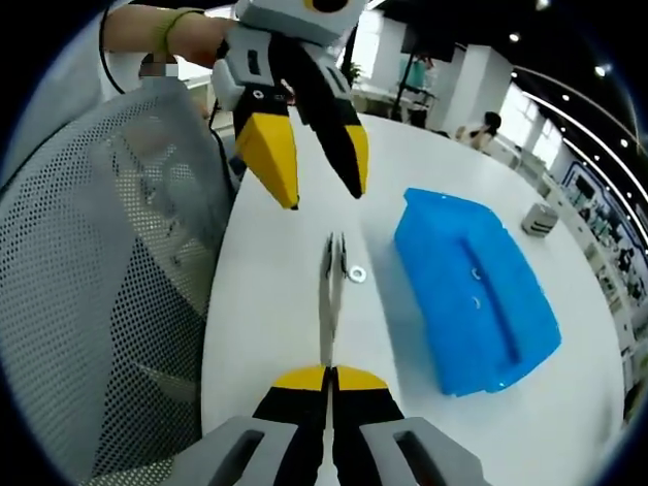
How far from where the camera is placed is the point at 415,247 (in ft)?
0.541

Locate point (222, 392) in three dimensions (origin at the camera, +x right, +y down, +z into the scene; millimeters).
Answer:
(-61, 86, 96)

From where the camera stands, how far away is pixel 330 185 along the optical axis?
0.258 metres

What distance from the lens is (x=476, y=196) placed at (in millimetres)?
333

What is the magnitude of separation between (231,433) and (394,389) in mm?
108

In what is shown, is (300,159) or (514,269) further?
(300,159)

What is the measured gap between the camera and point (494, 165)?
2.039 feet

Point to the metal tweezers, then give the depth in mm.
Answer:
[331,295], 155 mm

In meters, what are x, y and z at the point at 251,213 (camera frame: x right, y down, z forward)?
(-0.071, -0.030, 0.205)

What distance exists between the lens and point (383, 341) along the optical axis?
0.134m

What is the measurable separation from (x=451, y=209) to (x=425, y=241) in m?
0.073

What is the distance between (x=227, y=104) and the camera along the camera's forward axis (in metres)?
0.089

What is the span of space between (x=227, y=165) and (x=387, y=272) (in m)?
0.212

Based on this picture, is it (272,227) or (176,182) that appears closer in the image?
(176,182)

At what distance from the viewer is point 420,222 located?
6.14 inches

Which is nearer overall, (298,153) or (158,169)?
(158,169)

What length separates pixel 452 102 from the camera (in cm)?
282.7

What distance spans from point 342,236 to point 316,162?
0.151m
